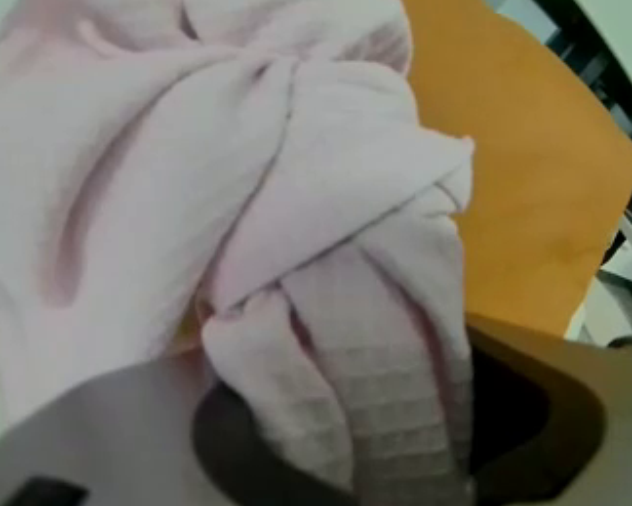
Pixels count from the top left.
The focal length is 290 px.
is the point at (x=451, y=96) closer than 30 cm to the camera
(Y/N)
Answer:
Y
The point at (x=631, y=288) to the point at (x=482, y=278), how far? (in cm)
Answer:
243.8 cm
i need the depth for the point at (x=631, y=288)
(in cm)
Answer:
143.5 cm
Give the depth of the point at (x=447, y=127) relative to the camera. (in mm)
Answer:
191 mm
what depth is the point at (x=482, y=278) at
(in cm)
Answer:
22.8 cm
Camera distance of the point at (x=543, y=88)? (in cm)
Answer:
17.9 cm
